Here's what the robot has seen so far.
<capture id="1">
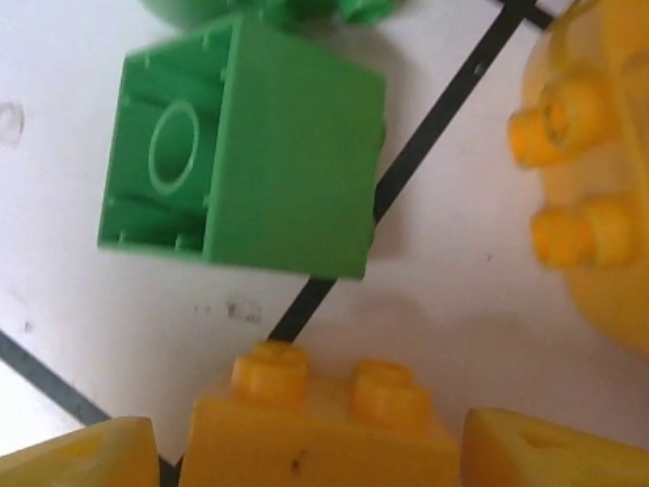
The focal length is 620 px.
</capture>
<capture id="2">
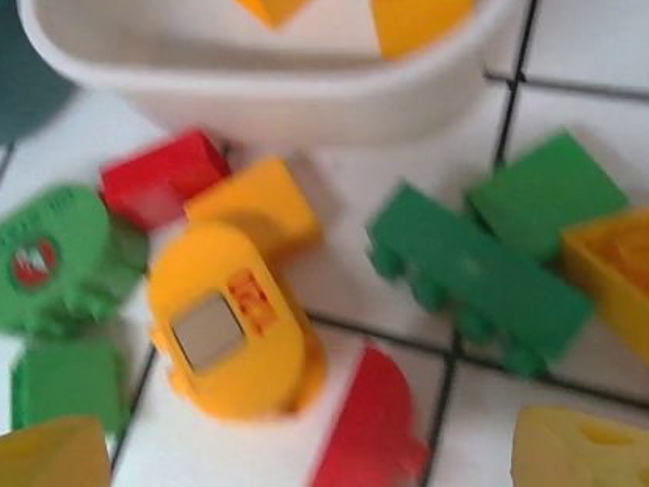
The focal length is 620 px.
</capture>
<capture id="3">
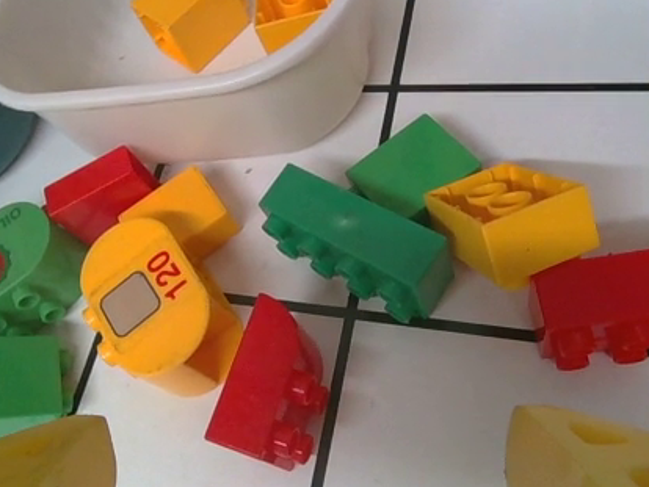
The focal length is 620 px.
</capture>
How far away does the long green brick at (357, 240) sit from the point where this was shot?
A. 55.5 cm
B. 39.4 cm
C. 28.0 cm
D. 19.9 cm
D
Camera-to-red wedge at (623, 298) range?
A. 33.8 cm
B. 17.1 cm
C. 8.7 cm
B
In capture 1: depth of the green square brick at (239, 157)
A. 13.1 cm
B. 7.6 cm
B
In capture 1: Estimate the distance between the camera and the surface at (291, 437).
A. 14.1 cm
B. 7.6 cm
B
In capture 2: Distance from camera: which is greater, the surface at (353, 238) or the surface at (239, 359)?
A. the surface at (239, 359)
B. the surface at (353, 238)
B
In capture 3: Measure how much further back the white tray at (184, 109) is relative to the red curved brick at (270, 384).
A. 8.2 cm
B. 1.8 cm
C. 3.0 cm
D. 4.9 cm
C
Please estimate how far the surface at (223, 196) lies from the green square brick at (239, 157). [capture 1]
0.5 cm
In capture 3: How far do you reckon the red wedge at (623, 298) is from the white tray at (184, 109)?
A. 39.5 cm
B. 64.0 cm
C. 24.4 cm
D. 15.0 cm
D
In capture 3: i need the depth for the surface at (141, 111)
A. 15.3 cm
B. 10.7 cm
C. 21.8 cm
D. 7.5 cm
C
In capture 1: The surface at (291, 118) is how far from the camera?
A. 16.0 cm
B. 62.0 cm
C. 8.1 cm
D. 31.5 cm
C
